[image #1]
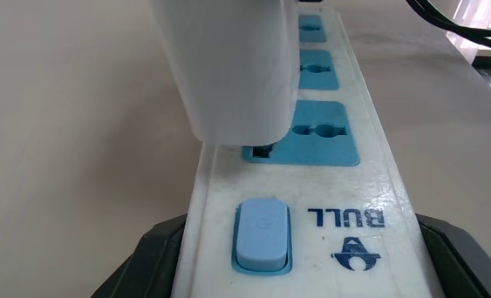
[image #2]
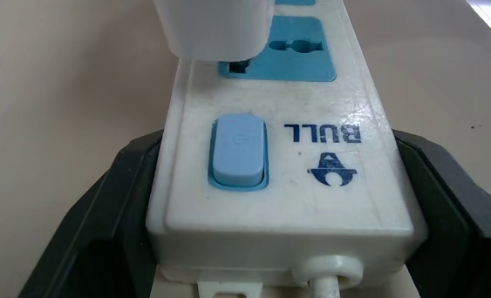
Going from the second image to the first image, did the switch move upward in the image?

no

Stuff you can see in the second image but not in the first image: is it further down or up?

down

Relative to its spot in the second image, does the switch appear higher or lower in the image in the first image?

lower

